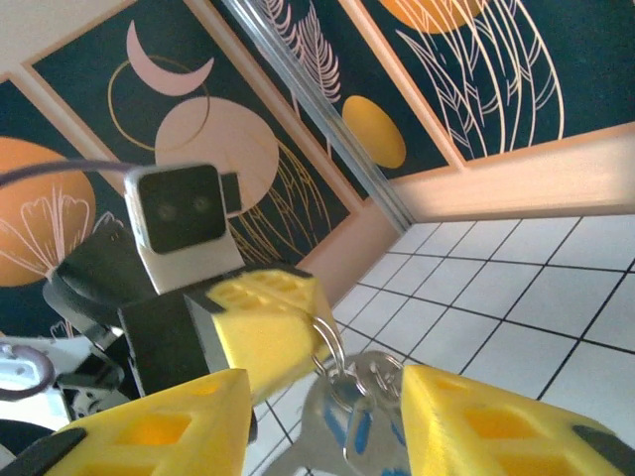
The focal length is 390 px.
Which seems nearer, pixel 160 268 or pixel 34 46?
pixel 160 268

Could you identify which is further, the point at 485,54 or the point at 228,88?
the point at 228,88

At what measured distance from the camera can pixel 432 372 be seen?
3.29 inches

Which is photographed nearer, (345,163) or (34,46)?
(34,46)

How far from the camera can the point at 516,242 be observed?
0.600 metres

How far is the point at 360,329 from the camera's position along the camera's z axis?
70.3 cm

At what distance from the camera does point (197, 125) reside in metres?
0.802

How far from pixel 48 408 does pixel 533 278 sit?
541 mm

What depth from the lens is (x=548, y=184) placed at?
583 millimetres

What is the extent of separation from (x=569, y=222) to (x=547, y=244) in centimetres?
4.8

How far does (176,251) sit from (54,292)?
11.4 cm

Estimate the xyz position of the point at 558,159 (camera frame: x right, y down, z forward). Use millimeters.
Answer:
(335, -115, 540)

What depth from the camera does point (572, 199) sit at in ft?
1.864

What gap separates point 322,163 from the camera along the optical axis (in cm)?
90.1

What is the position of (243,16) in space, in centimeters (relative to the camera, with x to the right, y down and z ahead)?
(-15.3, -47.0, 80.9)

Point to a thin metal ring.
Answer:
(328, 339)

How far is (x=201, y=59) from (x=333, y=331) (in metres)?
0.805

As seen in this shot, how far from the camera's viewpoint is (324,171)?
2.962 ft
